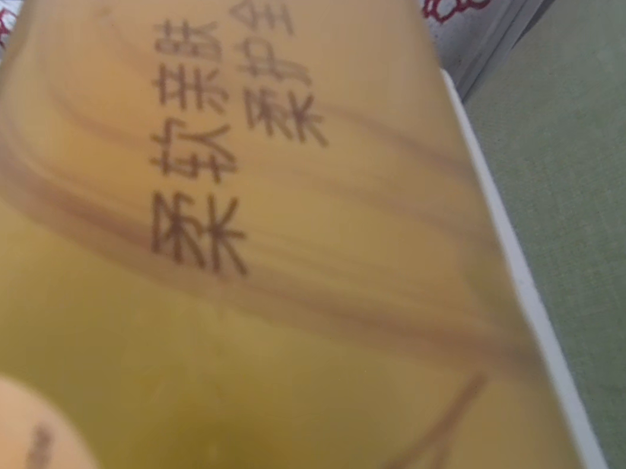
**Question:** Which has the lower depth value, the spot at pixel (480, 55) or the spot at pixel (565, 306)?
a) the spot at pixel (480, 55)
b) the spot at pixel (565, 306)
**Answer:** b

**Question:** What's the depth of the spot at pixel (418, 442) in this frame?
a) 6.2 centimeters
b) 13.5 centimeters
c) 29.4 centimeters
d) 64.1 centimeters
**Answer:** a

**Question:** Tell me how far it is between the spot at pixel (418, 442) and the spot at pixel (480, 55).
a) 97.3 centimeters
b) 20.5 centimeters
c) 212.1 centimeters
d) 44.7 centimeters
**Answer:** d

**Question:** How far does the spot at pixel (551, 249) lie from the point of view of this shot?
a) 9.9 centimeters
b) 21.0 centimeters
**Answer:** b

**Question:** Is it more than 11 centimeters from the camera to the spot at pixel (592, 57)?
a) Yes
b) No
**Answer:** a

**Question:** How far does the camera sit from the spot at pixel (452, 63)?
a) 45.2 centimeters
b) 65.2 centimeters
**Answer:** a

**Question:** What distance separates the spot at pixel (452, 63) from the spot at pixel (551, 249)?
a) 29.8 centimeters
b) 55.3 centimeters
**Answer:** a

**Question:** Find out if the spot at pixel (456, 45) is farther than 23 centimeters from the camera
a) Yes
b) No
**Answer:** a

